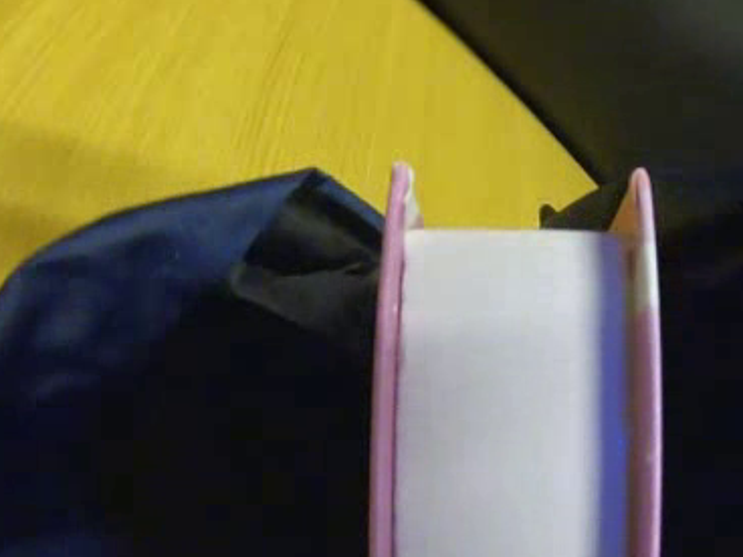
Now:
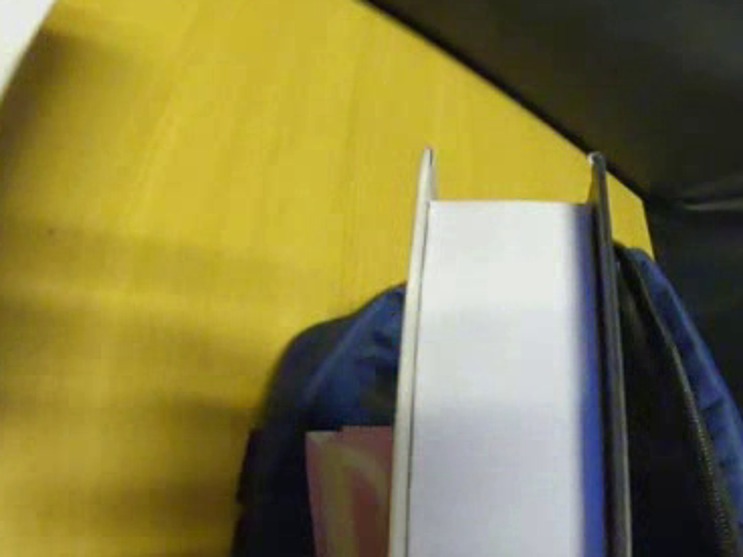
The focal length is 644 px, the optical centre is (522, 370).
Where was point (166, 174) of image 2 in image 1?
[22, 64]
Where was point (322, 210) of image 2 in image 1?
[215, 136]
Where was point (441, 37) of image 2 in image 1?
out of view
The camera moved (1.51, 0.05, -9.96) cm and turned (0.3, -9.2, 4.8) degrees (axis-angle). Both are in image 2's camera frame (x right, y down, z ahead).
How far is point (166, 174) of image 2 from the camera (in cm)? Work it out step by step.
Match in image 1: (22, 64)
Lens distortion: too large to triangulate
Depth: about 30.3 cm
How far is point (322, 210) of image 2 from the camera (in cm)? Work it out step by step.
Match in image 1: (215, 136)
Lens distortion: too large to triangulate
Depth: about 39.1 cm
